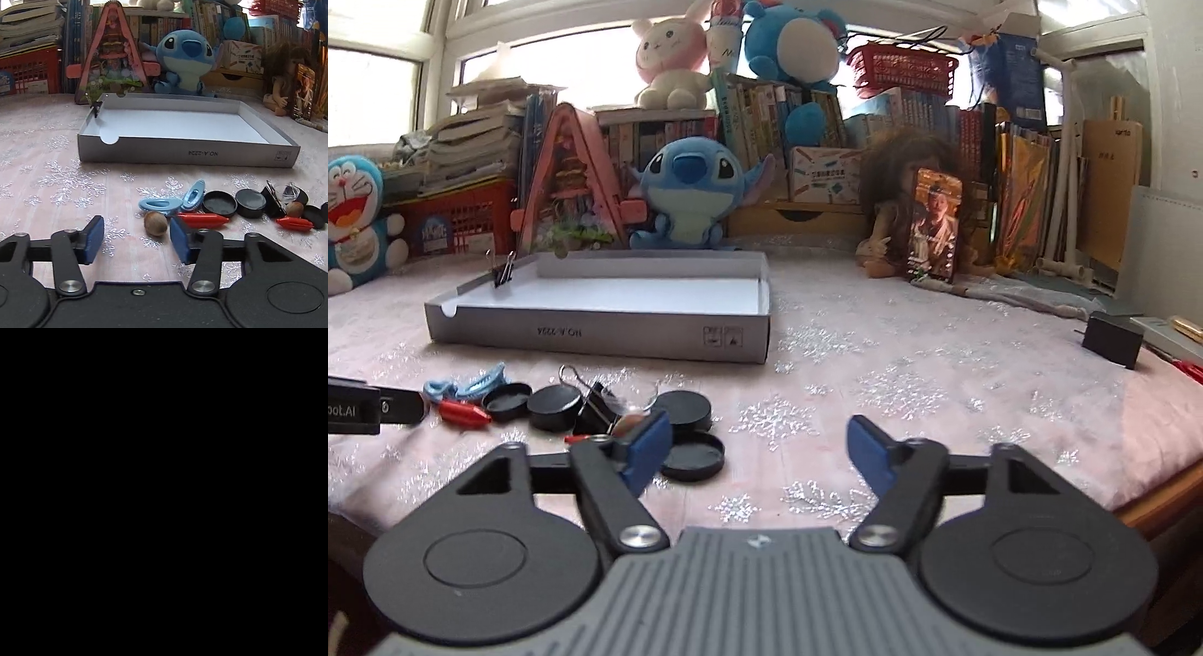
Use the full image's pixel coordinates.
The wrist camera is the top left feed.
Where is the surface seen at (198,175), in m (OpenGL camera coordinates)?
(0.039, -0.013, -0.256)

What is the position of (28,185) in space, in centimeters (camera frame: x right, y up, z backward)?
(-14.2, -2.2, -20.8)

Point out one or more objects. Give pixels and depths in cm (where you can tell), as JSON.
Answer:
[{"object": "red cone", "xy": [202, 219], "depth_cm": 18.2}, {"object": "black binder clip", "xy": [272, 201], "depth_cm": 20.5}, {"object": "clear cup", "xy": [290, 192]}, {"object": "shallow grey cardboard box", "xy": [189, 157], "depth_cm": 27.1}, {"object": "red crate", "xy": [18, 75], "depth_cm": 49.4}, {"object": "brown nut", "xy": [155, 223], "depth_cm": 17.1}]

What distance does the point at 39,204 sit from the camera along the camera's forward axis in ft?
0.607

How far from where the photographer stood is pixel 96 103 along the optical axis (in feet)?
1.190

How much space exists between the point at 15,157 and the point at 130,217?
0.611 feet

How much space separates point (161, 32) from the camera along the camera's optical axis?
58.0 cm

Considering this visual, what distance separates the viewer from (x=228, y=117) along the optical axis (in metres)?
0.463

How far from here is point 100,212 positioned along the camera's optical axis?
19.0cm

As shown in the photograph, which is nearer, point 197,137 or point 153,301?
point 153,301

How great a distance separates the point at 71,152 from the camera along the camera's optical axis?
0.276m

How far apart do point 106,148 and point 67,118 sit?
0.600 ft

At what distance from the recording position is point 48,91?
0.534 metres

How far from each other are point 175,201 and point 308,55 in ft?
2.136

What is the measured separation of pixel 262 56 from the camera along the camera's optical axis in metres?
0.629

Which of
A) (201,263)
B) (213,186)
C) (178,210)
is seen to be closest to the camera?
(201,263)

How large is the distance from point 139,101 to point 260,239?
41.2cm

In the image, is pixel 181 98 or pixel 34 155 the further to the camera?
pixel 181 98
